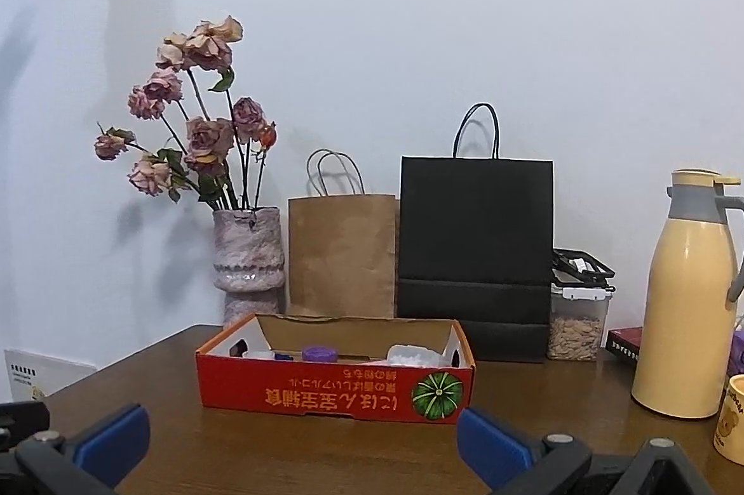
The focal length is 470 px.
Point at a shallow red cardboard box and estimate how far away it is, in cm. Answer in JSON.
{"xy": [335, 396], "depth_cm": 53.7}
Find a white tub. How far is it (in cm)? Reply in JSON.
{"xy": [408, 353], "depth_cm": 59.4}
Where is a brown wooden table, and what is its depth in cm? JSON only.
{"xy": [305, 473], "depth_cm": 42.7}
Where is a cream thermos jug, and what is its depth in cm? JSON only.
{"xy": [690, 296], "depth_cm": 43.6}
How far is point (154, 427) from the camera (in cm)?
51.9
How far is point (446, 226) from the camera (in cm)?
73.3
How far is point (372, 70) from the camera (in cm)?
82.1
